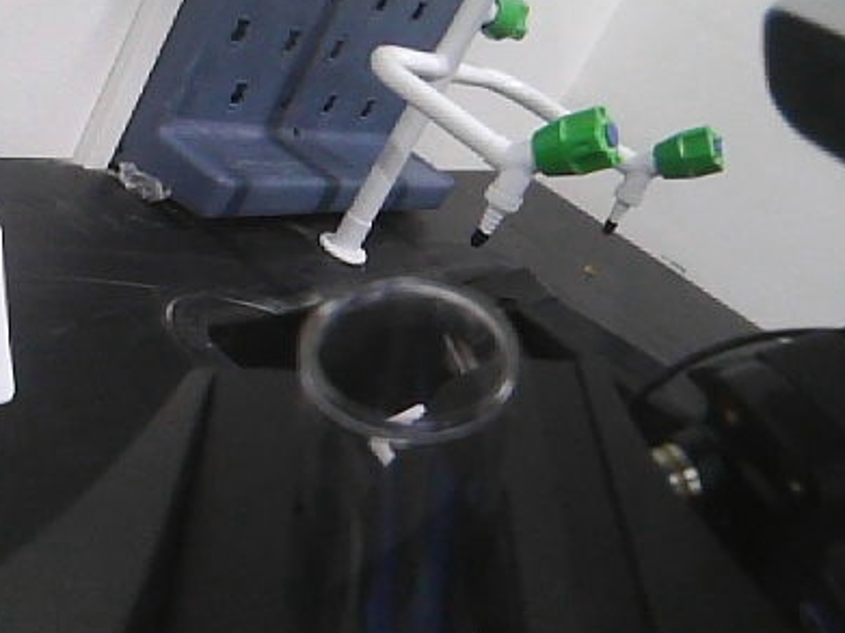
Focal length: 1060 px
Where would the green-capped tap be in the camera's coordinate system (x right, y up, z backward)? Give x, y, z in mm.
121, 19, -671
